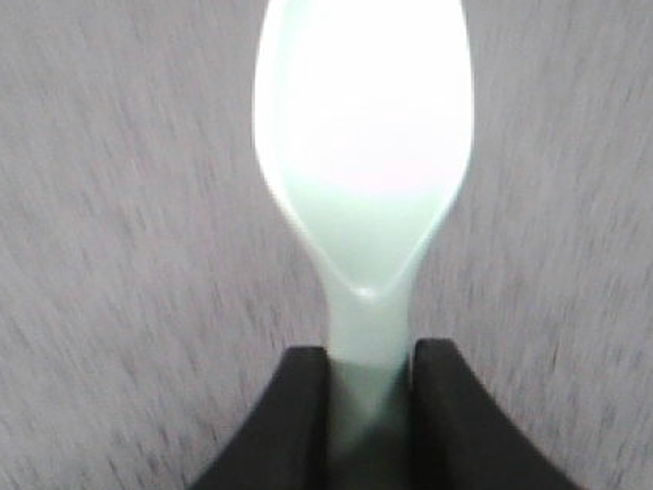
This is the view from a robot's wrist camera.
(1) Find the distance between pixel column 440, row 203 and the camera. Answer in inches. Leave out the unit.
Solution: 5.2
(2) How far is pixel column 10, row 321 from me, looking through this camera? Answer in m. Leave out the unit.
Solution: 0.324
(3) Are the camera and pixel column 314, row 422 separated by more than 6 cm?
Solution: Yep.
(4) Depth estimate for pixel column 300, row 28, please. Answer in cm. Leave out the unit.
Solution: 13.7
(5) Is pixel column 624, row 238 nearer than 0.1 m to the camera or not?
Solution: Nope.
